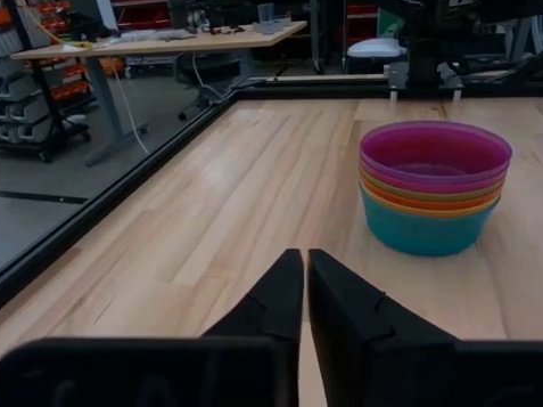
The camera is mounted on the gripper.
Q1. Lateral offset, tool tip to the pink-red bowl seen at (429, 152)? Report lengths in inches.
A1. 5.4 inches to the right

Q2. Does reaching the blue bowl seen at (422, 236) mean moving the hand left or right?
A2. right

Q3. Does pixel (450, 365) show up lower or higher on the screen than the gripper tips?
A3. lower

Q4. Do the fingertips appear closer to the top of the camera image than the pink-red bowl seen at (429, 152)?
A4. no

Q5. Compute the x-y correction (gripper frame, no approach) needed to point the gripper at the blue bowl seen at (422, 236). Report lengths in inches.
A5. 4.3 inches to the right and 2.8 inches down

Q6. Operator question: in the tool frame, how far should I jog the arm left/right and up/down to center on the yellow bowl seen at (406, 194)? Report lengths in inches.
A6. 3.5 inches to the right and 1.3 inches down

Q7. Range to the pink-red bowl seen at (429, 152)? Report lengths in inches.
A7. about 14.2 inches

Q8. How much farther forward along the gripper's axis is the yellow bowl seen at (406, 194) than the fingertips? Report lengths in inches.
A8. about 6.8 inches

